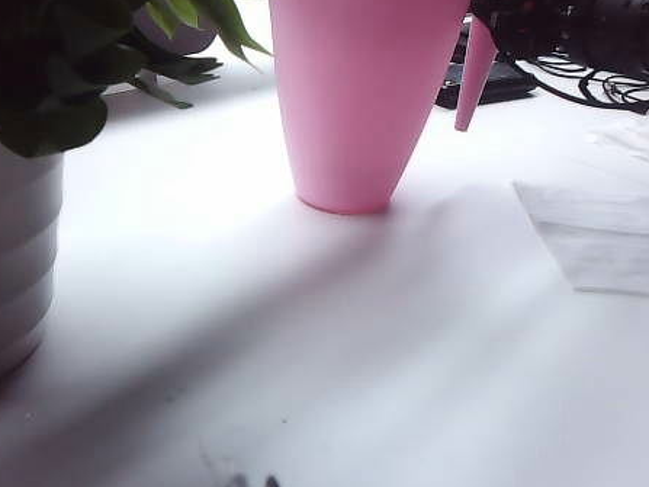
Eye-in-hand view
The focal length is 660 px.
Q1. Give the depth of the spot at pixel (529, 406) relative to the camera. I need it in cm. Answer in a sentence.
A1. From where the picture was taken, the spot at pixel (529, 406) is about 34.5 centimeters away.

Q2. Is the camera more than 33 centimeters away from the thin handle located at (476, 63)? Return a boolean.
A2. true

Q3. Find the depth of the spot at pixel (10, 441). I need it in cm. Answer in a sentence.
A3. Along the camera's viewing axis, the spot at pixel (10, 441) is 29.2 centimeters out.

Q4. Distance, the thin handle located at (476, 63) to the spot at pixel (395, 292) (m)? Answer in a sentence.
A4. The estimated distance from the spot at pixel (395, 292) to the thin handle located at (476, 63) is 0.206 meters.

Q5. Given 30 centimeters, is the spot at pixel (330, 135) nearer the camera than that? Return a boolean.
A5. false

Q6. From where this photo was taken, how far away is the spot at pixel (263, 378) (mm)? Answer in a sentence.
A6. The distance from the camera to the spot at pixel (263, 378) is 343 millimeters.

